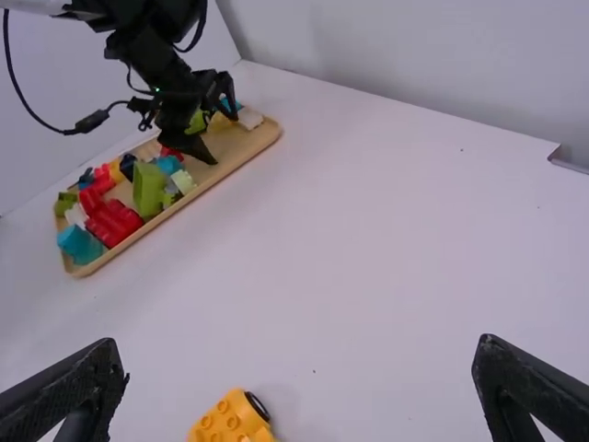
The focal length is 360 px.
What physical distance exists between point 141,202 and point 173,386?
0.27 m

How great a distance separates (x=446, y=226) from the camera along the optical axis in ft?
1.14

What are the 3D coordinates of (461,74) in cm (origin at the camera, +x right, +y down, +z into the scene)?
(20.3, -18.5, 43.9)

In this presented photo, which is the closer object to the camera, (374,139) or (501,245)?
(501,245)

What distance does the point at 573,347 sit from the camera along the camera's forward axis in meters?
0.24

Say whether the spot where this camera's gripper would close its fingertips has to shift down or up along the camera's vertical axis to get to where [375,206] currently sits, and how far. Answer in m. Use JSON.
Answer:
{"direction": "up", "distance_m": 0.055}

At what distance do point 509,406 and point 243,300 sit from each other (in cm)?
30.7

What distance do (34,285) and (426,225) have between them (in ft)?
1.76

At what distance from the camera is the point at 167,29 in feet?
1.45

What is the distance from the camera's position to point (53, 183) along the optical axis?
72.3 centimetres

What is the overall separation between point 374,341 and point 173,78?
0.40 metres

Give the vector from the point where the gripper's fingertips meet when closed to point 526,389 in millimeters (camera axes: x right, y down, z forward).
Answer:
(46, -1, -22)

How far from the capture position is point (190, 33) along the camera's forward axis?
682 mm

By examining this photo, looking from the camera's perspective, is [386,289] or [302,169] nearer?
[386,289]

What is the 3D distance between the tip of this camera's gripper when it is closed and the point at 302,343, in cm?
23.1

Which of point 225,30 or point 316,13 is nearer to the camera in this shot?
point 316,13

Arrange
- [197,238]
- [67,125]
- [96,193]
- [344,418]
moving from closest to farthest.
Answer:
[344,418]
[197,238]
[96,193]
[67,125]

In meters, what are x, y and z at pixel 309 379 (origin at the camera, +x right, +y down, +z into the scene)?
(0.011, 0.125, 0.291)

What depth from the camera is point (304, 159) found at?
0.50m

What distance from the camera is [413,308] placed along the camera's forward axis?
303 mm

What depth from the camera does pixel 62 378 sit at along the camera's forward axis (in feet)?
0.24

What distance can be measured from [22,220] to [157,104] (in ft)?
1.26

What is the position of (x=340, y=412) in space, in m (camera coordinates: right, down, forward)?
(0.034, 0.139, 0.266)

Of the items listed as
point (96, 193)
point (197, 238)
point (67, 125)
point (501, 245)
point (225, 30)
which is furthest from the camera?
point (225, 30)

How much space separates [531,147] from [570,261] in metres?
0.15

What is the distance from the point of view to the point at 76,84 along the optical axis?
0.68 metres

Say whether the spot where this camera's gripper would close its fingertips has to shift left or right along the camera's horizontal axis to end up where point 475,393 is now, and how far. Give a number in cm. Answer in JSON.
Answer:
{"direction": "right", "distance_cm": 12.3}
